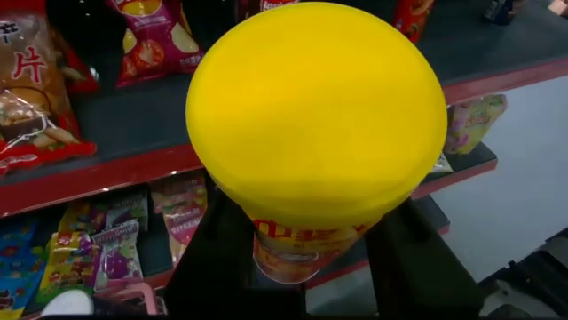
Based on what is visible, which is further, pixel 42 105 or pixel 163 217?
pixel 163 217

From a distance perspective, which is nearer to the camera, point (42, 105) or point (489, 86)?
point (42, 105)

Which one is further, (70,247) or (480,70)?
(70,247)

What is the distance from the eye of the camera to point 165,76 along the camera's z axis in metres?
0.506

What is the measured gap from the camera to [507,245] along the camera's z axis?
4.564ft

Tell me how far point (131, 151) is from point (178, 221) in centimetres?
39.4

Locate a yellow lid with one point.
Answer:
[316,116]

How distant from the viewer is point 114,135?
0.409 meters

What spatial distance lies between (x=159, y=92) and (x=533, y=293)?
64.8cm

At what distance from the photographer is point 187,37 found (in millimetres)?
480

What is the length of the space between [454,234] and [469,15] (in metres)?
1.053

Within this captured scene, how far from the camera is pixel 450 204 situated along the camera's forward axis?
1.475 metres

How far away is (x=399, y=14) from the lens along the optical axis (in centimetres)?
59.1

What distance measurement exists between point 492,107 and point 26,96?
1121 millimetres

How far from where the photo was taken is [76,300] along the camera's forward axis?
372 mm

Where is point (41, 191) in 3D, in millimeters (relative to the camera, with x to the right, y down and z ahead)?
(-309, 31, 365)

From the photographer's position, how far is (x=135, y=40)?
46.2cm

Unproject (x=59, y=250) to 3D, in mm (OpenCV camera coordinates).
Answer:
(-548, 203, 702)
